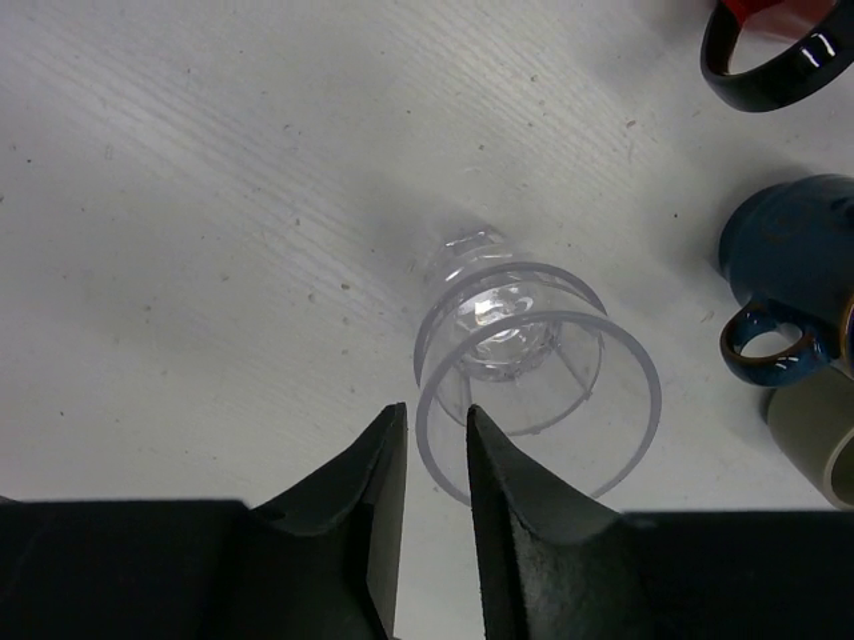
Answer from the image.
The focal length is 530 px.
**Question:** Would you say the dark blue cup is less than 20 cm from the gripper's fingertips?
**Answer:** Yes

**Question:** Give the distance from the end effector fingertips to the beige mug.
**Answer:** Roughly 19.8 cm

